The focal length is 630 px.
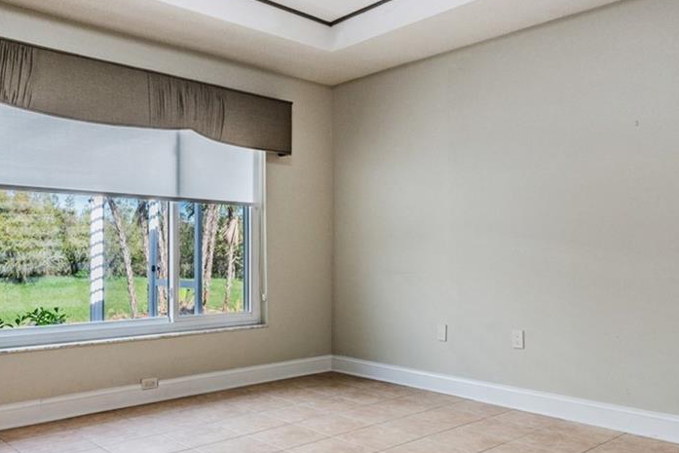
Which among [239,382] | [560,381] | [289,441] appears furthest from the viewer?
[239,382]

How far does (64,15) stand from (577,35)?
3061 millimetres

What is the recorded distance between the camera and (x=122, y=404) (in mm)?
3944

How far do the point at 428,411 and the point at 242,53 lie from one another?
2.79 metres

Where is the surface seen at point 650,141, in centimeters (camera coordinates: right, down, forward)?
(169, -45, 361)

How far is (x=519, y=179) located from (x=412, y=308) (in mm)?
1257

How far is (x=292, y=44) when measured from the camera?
4.40 m

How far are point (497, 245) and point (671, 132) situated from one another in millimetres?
1212

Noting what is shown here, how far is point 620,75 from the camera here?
3.74m

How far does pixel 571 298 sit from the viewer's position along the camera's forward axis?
3.89 meters

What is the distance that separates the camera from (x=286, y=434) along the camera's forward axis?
11.3 feet

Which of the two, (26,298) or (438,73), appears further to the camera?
(438,73)

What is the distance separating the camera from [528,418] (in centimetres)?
388

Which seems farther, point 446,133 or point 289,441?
point 446,133

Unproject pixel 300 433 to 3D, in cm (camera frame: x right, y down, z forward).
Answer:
(-23, 118, 349)

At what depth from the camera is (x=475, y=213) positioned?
4.39 m

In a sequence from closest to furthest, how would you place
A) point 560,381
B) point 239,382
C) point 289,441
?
point 289,441, point 560,381, point 239,382

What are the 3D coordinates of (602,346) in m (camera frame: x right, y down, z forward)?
(1.52, 0.71, 3.75)

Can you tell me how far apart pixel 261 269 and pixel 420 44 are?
6.62 feet

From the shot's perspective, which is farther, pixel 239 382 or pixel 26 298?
pixel 239 382

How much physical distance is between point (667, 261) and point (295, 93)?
2989mm

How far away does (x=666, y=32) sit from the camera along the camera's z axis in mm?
3576

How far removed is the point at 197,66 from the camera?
451 cm
